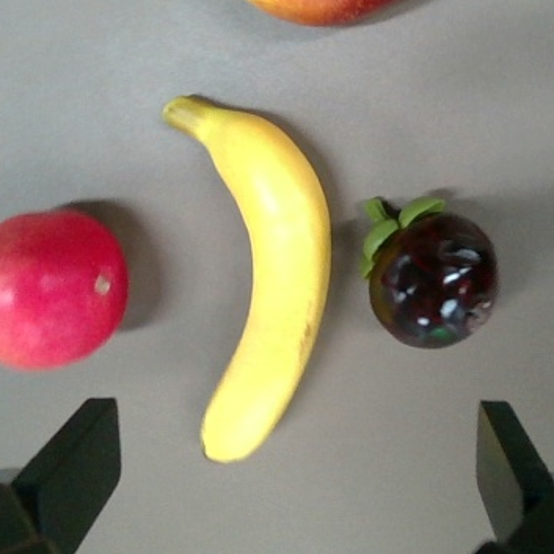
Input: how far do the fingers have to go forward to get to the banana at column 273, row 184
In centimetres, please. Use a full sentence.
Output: Along the gripper's pointing direction, the banana at column 273, row 184 lies ahead of the fingertips by 11.5 centimetres.
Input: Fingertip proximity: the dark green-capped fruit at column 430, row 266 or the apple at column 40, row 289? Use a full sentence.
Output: Considering the dark green-capped fruit at column 430, row 266 and the apple at column 40, row 289, the one nearest the gripper tips turns out to be the dark green-capped fruit.
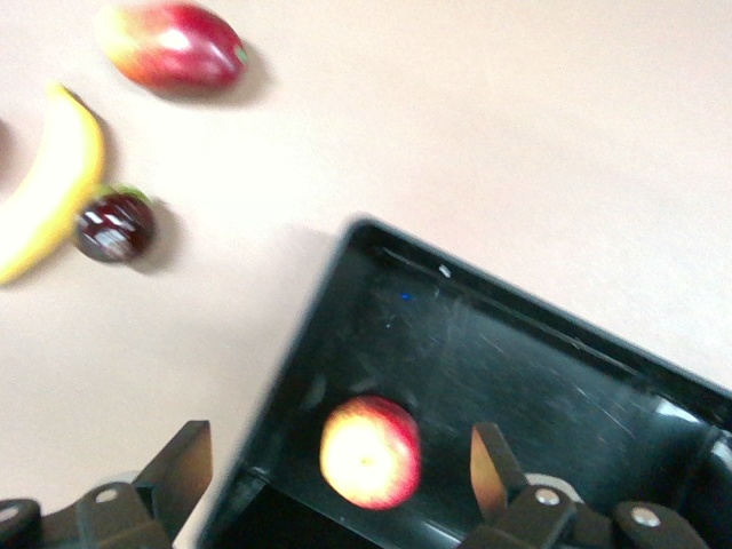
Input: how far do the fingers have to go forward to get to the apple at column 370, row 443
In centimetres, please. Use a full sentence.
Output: Along the gripper's pointing direction, the apple at column 370, row 443 lies ahead of the fingertips by 12.8 centimetres.
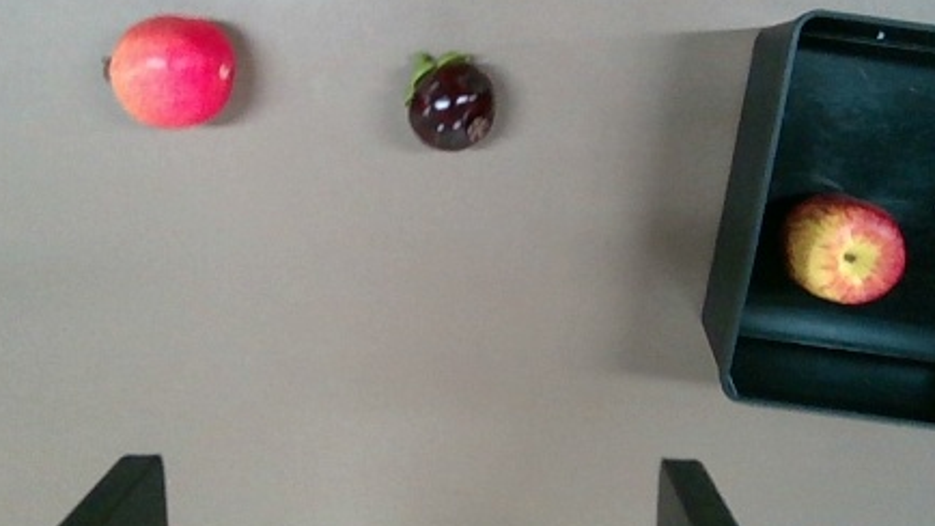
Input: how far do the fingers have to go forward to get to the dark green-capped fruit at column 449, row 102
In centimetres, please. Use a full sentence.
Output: Along the gripper's pointing direction, the dark green-capped fruit at column 449, row 102 lies ahead of the fingertips by 38.6 centimetres.
